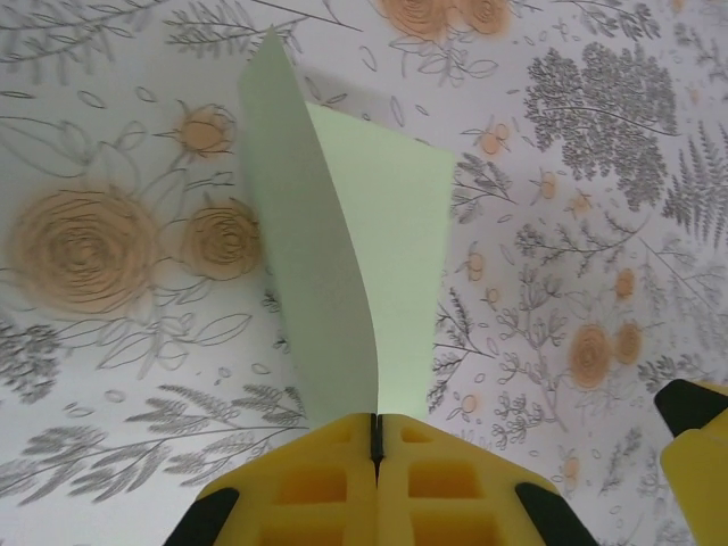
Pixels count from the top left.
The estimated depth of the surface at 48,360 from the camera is 133 mm.
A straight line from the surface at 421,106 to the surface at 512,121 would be 59 mm long.
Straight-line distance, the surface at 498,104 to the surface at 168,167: 162 mm.
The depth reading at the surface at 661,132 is 301 mm.
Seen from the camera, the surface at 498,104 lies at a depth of 225 mm.
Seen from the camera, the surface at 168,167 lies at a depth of 149 mm.
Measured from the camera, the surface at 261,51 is 154 mm away.
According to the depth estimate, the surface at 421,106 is 200 mm from the camera.
